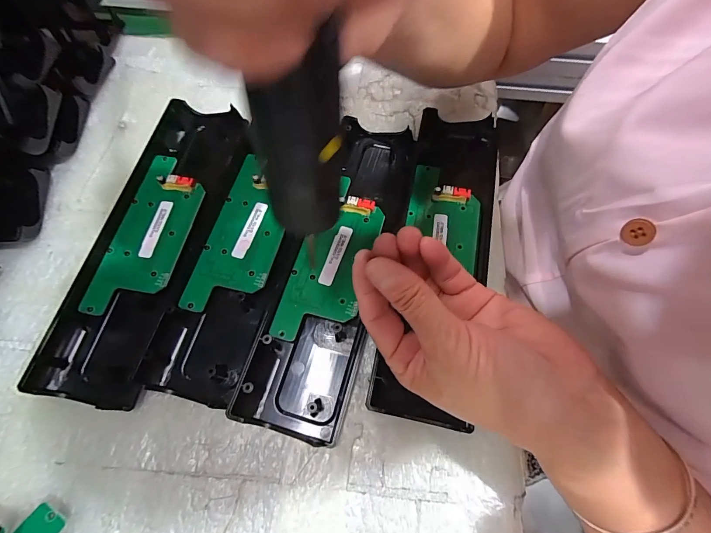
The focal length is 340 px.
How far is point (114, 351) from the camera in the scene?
23.6 cm

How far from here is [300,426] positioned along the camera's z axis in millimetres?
218

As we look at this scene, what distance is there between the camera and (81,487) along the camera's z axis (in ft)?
0.70

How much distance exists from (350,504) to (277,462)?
0.05 m

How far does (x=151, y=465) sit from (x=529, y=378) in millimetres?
227

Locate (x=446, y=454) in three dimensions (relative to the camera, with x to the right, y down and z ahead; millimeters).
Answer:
(57, 117, 214)

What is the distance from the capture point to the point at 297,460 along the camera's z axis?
21.5 centimetres

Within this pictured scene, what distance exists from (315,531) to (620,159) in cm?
24.7

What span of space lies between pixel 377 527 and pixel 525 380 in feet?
0.44

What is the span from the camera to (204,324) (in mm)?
247

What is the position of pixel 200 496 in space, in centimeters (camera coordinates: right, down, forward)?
(-9.3, 13.9, 20.8)

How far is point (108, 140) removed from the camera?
308 mm

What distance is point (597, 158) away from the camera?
0.497 ft

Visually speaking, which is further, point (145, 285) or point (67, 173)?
point (67, 173)

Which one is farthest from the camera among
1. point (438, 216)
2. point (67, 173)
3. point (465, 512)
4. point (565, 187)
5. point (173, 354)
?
point (67, 173)

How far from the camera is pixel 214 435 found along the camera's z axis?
222mm

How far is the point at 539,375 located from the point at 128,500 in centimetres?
24.4

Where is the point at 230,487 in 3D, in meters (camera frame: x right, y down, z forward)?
(-0.076, 0.135, 0.211)

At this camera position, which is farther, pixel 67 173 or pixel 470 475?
pixel 67 173

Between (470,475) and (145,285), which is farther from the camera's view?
(145,285)

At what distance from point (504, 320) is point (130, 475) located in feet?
0.79

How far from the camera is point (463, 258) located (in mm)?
251

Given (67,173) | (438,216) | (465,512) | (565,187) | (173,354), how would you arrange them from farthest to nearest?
(67,173) → (438,216) → (173,354) → (465,512) → (565,187)
